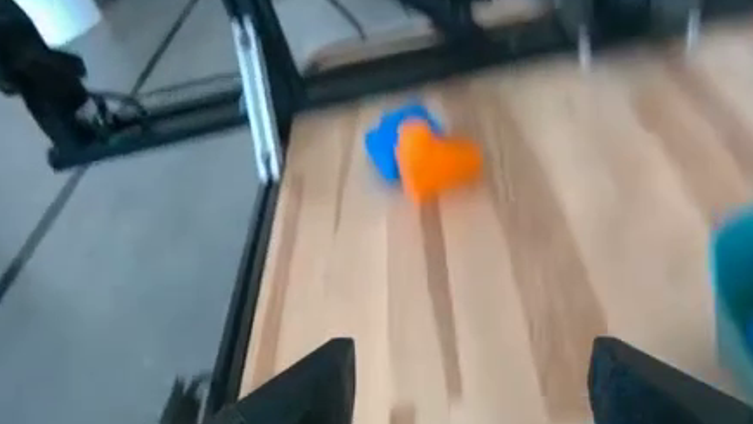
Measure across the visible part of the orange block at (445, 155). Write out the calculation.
Real size ≈ 6.8 cm
Endpoints: (398, 164), (478, 149)
Apparent size = √((478 - 398)² + (164 - 149)²) = 81 px
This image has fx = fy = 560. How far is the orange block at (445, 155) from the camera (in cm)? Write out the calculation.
Depth = focal length × real size / apparent size = 560 × 6.8 / 81 = 47.0 cm
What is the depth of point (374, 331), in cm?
37.2
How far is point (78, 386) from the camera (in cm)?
149.9
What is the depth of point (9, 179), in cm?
249.5
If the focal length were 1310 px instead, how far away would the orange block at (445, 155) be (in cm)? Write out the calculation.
Depth = focal length × real size / apparent size = 1310 × 6.8 / 81 = 110.0 cm
